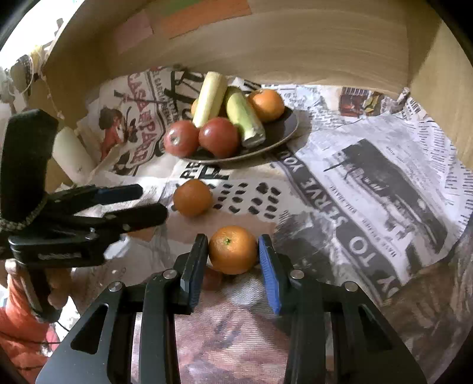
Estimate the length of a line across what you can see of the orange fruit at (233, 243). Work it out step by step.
Real span ≈ 3.3 cm
Opposite edges: (233, 225), (233, 274)
Span in pixels = 274 − 225 = 49 px
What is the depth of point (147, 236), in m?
0.175
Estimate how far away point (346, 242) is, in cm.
11.7
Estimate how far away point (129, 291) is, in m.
0.064
